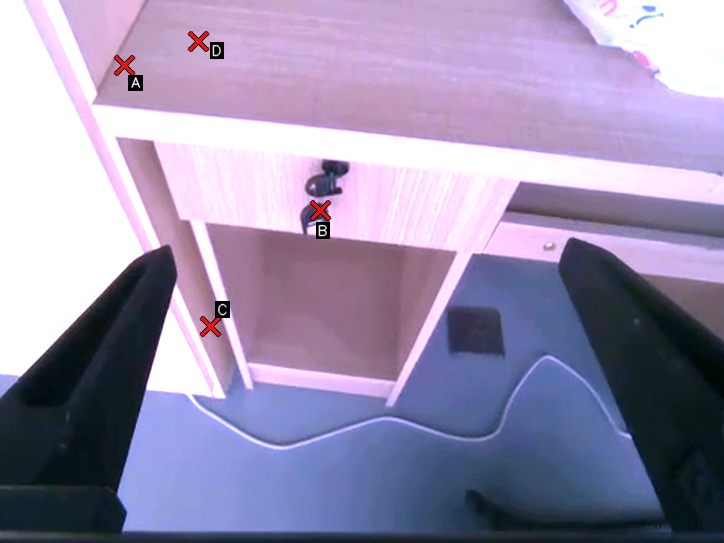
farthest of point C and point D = point C
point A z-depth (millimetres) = 361
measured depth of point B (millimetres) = 415
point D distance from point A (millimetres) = 63
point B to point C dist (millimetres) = 387
